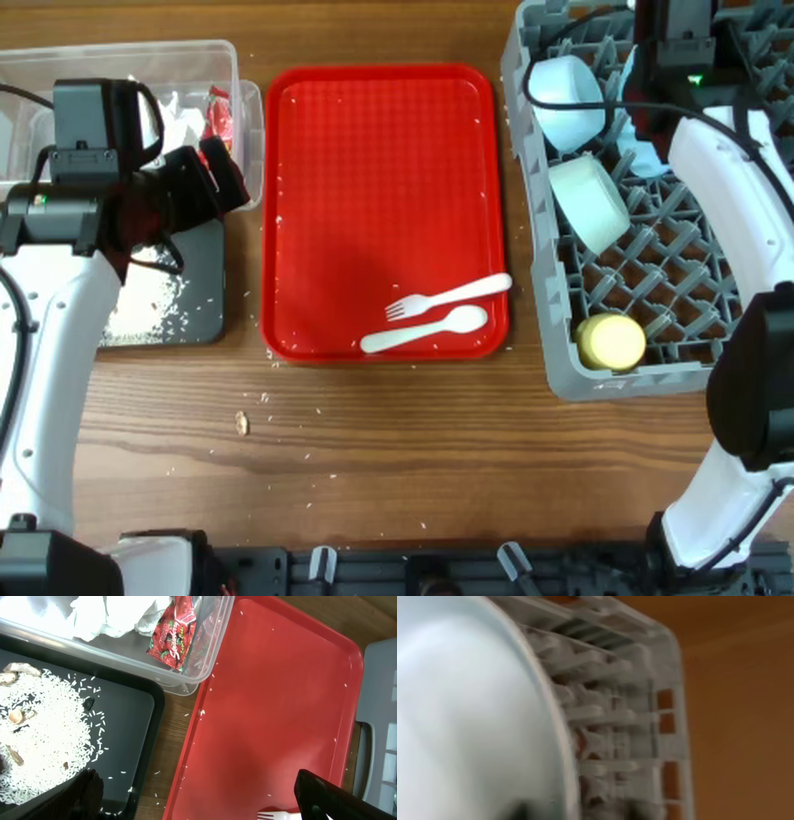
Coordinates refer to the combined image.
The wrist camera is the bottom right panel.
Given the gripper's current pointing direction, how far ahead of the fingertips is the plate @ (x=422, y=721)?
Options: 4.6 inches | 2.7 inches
2.7 inches

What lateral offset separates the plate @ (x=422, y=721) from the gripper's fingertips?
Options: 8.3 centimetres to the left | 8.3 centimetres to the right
8.3 centimetres to the left

